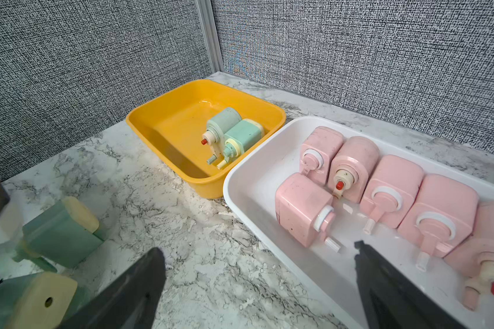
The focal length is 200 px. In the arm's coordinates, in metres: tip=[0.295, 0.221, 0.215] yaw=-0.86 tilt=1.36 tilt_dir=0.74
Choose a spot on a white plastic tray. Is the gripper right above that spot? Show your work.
White plastic tray: at (323, 269)
Spot straight below the gripper: below the image
Error right in the image ≈ 0.068 m
Error up in the image ≈ 0.071 m
Image right, in the arm's axes = (cos(yaw), sin(yaw)) = (cos(-0.86), sin(-0.86)) = (0.652, -0.758)
Image up, in the arm's axes = (-sin(yaw), cos(yaw)) = (0.758, 0.652)
Move = error right · image right + error up · image up = 0.068 · (0.652, -0.758) + 0.071 · (0.758, 0.652) = (0.098, -0.005) m
Goal = tip + move = (0.295, 0.221) + (0.098, -0.005) = (0.393, 0.216) m
Distance to move = √(0.098² + (-0.005)²) = 0.098 m
Lined up (within 0.02 m)? 0.098 ≥ 0.02, so no
